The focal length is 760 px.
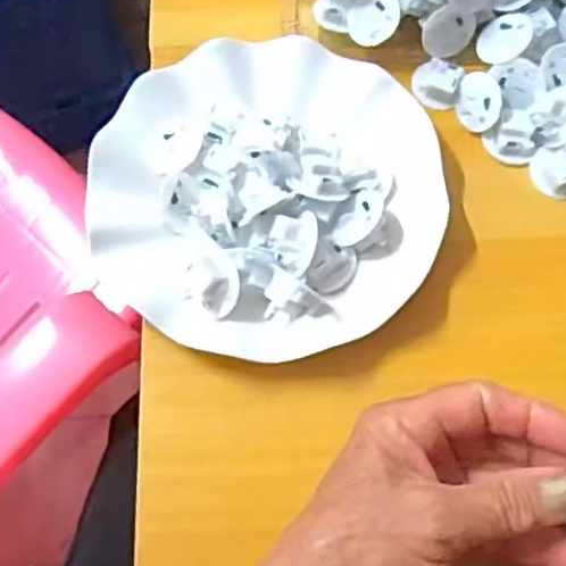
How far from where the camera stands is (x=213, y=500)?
1.191ft

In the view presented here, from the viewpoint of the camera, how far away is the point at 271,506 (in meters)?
0.365

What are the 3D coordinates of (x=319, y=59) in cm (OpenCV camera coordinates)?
(2.1, -12.9, 42.6)

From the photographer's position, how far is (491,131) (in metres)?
0.427

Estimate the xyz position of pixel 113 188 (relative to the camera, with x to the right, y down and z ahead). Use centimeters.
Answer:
(-9.0, -5.1, 39.4)

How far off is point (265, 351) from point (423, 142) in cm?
14.2

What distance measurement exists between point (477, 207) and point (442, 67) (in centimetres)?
8.5

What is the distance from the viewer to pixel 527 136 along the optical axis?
16.56 inches

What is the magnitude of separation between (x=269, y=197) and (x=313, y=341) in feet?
0.242

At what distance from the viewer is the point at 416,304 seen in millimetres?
395

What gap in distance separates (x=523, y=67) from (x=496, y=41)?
24 mm

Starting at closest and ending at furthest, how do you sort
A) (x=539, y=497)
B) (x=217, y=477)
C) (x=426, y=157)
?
(x=539, y=497) → (x=217, y=477) → (x=426, y=157)

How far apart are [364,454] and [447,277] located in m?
0.126

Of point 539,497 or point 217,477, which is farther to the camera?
point 217,477

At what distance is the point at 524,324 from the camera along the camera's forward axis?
400 mm

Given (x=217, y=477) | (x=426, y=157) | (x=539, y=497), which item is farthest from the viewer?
(x=426, y=157)

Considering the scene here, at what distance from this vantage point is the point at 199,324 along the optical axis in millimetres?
369

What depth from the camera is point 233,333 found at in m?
0.370

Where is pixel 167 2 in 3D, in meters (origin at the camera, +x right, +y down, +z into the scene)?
(-0.074, -0.180, 0.468)

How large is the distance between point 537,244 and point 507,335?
2.13 inches

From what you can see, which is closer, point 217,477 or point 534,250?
point 217,477

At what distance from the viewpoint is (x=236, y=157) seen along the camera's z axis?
1.318 feet
